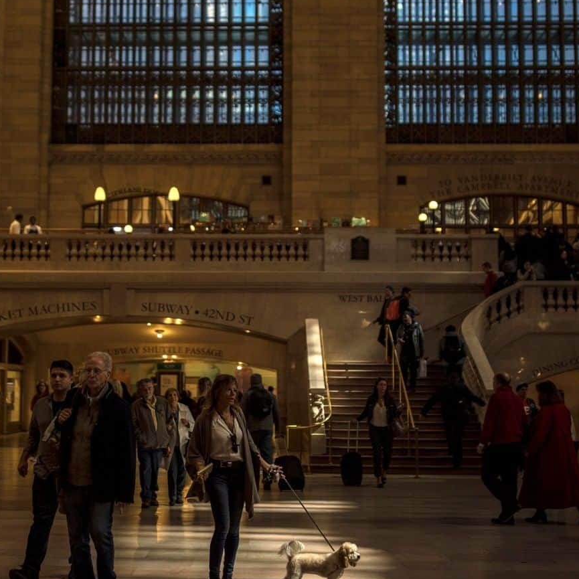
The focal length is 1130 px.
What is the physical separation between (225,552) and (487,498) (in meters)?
7.03

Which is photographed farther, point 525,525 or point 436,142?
point 436,142

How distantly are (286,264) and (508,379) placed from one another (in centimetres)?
1250

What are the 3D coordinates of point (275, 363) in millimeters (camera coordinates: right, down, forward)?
(-362, 1919, 29348)

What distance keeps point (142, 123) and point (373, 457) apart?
17266 millimetres

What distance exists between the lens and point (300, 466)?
46.2 ft

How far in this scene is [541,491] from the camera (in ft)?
36.1

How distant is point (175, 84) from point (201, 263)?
31.0 feet

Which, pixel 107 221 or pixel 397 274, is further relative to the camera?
pixel 107 221

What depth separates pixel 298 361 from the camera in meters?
22.4

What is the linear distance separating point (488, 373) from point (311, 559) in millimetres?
11731

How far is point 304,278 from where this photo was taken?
2334 centimetres

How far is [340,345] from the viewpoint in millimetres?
23213

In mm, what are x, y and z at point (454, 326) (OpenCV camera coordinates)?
(3311, 737, 22658)

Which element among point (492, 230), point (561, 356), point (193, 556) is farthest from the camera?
point (492, 230)

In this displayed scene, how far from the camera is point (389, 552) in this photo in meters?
9.09

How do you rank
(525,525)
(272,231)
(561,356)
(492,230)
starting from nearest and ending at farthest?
1. (525,525)
2. (561,356)
3. (272,231)
4. (492,230)

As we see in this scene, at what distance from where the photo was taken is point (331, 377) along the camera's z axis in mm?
21255

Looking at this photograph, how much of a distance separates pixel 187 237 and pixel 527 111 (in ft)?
39.1

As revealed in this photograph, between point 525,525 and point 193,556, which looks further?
point 525,525

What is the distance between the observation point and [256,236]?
2375cm

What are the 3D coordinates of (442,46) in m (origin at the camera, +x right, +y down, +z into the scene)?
(4.23, -6.71, 31.18)

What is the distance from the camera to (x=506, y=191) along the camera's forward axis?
30615 mm
